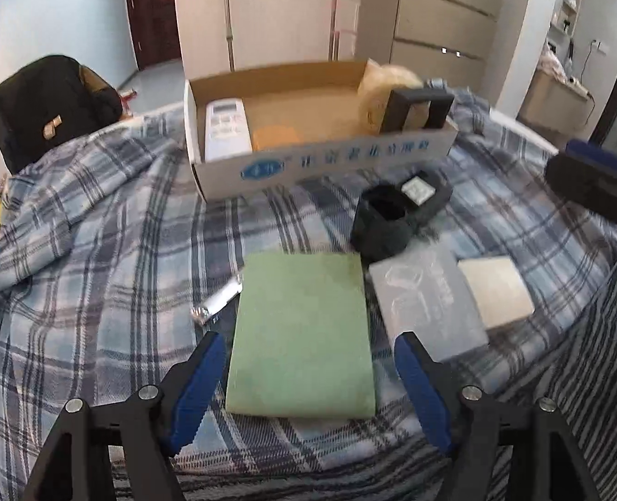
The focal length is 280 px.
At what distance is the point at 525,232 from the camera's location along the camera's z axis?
0.663ft

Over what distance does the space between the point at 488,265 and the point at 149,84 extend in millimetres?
3554

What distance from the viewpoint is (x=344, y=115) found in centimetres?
28.9

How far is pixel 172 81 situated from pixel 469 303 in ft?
11.188

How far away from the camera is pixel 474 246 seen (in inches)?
7.41

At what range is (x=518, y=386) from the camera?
11.4cm

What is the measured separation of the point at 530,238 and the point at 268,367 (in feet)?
0.791

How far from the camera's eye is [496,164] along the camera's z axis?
0.260 meters

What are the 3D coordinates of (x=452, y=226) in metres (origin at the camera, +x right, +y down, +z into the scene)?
(0.111, -0.019, 0.199)

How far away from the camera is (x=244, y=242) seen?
0.181 meters

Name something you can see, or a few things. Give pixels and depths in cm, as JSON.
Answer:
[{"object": "cardboard box", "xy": [320, 153], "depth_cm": 20.0}]

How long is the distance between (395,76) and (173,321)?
0.874 ft

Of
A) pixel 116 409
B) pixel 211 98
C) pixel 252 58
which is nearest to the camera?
pixel 116 409

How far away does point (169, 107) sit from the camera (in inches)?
12.76

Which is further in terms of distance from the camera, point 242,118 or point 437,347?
point 242,118

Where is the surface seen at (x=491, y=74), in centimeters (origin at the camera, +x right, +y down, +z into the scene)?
(104.7, -102.8, 113.6)

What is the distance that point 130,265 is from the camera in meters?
0.155

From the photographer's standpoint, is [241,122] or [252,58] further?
[252,58]
